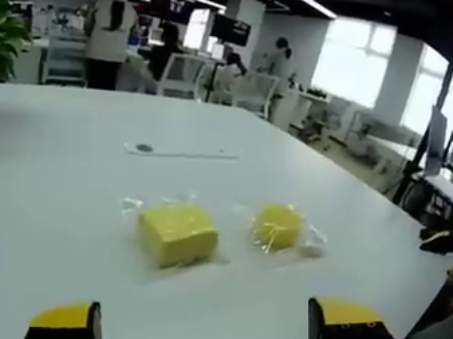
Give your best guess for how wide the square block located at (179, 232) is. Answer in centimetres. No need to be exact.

Around 10 cm

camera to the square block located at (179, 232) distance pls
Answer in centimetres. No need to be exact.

Around 34 cm

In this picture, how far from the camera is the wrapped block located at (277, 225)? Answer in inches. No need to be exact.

Around 17 in

